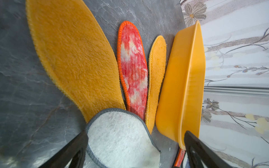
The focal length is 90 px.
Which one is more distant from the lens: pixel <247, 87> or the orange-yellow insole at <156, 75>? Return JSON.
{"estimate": "pixel <247, 87>"}

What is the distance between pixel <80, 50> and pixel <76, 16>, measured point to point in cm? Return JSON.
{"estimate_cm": 3.4}

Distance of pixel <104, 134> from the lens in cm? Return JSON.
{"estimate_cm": 11.9}

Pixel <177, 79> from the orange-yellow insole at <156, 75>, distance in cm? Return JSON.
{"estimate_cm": 5.3}

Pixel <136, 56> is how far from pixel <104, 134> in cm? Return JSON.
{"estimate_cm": 12.9}

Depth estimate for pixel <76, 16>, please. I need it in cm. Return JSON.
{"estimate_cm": 10.4}

